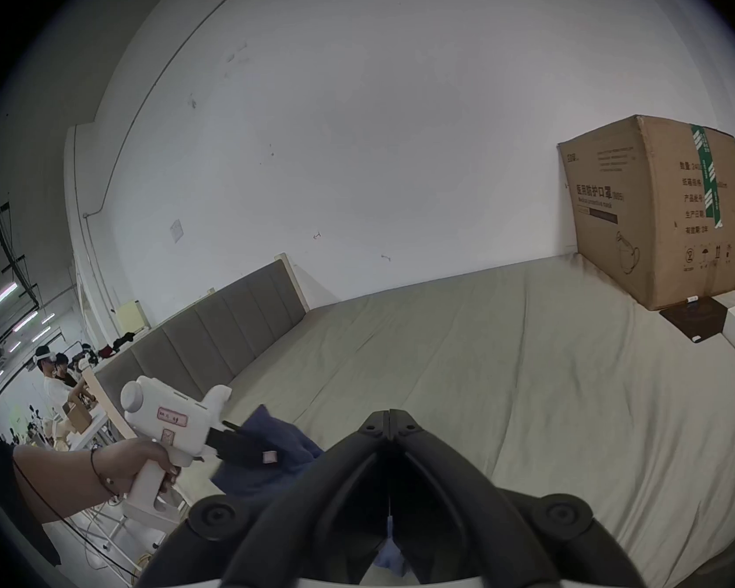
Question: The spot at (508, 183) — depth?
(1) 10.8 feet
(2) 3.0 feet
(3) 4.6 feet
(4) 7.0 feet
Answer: (2) 3.0 feet

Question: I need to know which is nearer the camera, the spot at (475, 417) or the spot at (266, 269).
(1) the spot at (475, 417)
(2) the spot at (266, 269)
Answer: (1) the spot at (475, 417)

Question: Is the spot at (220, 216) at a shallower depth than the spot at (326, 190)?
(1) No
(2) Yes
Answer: (1) No

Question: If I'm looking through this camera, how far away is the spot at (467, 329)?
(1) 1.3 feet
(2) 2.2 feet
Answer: (2) 2.2 feet

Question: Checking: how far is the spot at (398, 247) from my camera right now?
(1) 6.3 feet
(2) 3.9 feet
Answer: (2) 3.9 feet

